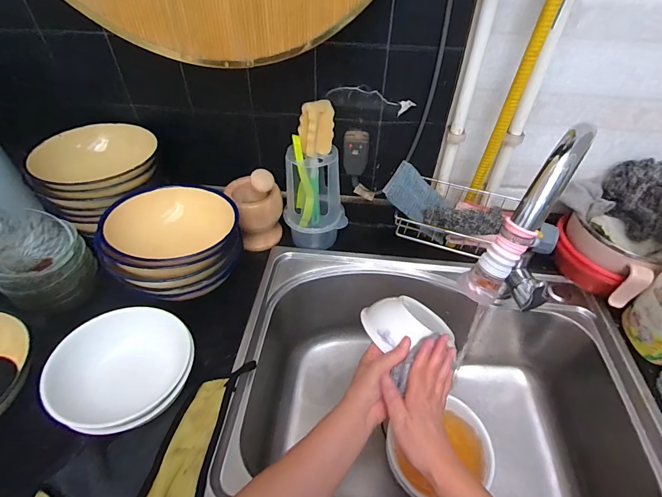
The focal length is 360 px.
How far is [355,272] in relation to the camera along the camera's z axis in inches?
26.64

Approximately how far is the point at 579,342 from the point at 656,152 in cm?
33.6

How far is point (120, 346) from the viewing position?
0.50m

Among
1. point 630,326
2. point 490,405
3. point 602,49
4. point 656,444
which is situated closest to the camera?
point 656,444

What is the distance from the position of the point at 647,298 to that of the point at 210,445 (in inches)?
25.23

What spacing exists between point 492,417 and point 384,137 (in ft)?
1.79

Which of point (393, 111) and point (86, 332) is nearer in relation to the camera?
point (86, 332)

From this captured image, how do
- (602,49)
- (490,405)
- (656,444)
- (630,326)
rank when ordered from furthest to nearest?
(490,405)
(630,326)
(602,49)
(656,444)

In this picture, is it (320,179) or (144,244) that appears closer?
(144,244)

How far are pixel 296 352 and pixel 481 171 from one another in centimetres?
46.4

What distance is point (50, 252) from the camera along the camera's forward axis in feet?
1.86

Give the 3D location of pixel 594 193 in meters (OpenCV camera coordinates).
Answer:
(0.437, -0.090, 0.600)

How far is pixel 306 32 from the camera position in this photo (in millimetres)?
430

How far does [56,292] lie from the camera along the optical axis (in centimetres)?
52.9

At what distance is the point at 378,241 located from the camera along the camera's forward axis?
2.454 feet

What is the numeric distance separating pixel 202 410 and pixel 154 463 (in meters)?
0.07

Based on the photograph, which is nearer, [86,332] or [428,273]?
[86,332]

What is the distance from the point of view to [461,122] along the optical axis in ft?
1.86

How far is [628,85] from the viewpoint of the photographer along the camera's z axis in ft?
1.74

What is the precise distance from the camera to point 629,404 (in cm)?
49.5

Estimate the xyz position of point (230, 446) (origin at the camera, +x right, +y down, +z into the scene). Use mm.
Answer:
(-126, 249, 454)

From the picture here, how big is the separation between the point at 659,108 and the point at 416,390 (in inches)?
22.04

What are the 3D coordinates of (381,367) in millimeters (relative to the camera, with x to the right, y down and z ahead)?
(65, 152, 462)
